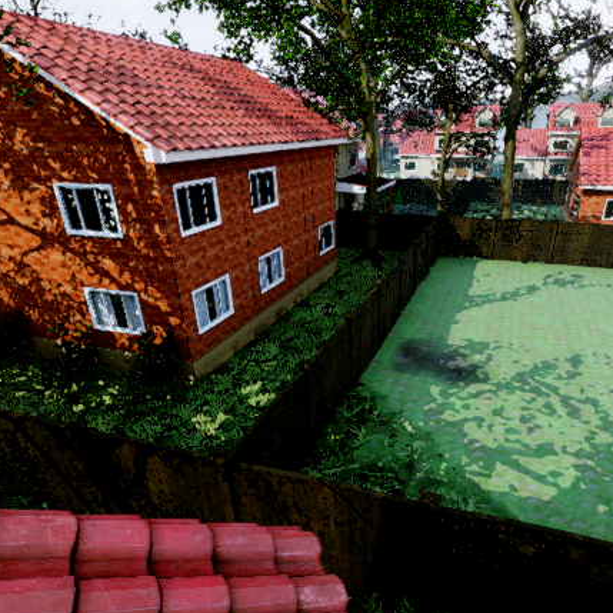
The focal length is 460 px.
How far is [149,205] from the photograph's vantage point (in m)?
13.1

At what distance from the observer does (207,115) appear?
1550 centimetres

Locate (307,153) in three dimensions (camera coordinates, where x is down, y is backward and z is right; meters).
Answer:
(-6.54, -20.94, 0.18)

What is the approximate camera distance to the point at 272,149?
16.8 meters

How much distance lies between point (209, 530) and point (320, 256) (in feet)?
66.4

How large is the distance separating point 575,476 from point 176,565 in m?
9.70

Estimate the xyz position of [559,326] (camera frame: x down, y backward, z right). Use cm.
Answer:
(80, -1739, 1021)

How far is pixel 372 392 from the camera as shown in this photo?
13.6 m

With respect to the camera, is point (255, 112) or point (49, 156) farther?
point (255, 112)

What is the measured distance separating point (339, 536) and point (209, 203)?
1103 cm

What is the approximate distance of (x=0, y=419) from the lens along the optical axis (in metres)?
9.53

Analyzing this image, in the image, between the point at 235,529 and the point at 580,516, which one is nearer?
the point at 235,529

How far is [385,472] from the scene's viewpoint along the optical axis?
1026 centimetres

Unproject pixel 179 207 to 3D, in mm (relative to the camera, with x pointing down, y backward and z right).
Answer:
(-2675, -13769, -3476)

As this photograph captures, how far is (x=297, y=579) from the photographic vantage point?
3563 millimetres

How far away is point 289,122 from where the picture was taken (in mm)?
19720

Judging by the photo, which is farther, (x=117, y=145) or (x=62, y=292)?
(x=62, y=292)

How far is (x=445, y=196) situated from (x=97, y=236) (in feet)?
120

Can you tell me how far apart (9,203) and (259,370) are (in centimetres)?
877

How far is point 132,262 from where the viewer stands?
14047 millimetres

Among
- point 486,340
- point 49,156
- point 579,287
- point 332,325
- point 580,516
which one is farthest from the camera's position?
point 579,287

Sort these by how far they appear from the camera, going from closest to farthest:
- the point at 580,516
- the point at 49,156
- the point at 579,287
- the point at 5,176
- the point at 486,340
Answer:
the point at 580,516, the point at 49,156, the point at 5,176, the point at 486,340, the point at 579,287

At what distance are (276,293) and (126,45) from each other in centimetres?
970
